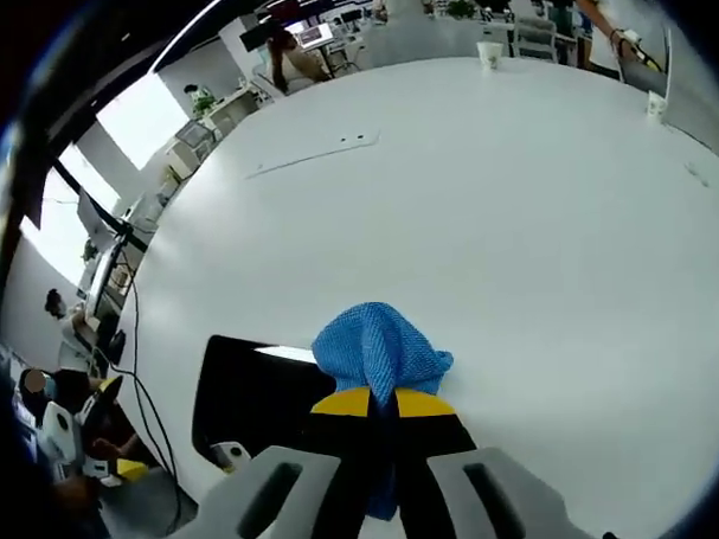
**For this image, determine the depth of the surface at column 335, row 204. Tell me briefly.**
Estimated at 0.315 m.

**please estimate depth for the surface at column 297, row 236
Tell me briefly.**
Depth: 0.308 m.

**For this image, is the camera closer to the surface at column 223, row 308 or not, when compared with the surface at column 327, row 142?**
Yes.

